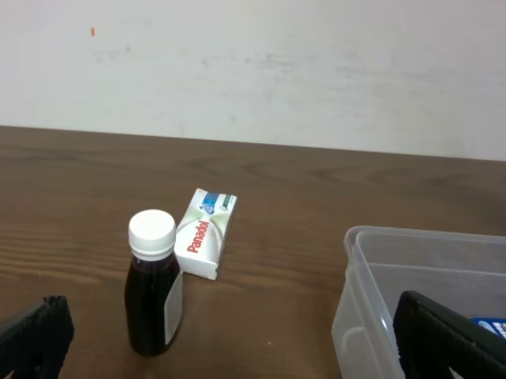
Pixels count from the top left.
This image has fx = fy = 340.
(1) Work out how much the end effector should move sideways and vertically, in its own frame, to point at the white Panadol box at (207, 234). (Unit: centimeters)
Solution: It's 1.8 cm to the left and 12.0 cm down in the gripper's frame.
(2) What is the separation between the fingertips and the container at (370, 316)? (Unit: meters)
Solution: Estimated at 0.125 m.
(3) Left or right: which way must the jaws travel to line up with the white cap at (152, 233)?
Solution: Looks like left.
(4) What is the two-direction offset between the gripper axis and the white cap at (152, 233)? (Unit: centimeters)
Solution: In the gripper's own frame, pointing the fingers straight at the white cap at (152, 233) calls for a shift of 4.5 cm to the left and 4.5 cm down.
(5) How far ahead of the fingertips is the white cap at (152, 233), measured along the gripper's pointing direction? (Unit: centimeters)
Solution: It's 10.8 cm.
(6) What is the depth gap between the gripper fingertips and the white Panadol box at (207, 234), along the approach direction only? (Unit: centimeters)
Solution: About 22.0 cm, forward only.
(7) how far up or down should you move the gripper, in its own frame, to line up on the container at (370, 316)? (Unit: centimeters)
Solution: For the arm to point straight at the container at (370, 316), its up/down shift in the tool frame is 7.1 cm down.
